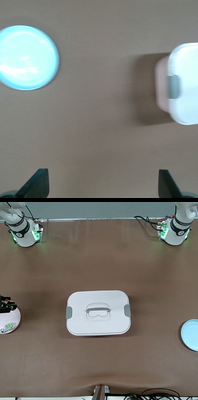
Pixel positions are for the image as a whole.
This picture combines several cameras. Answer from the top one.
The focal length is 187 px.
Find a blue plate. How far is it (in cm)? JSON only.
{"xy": [23, 57], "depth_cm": 55.6}
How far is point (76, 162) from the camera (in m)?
0.645
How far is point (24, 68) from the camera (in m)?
0.561
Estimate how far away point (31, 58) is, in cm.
56.3
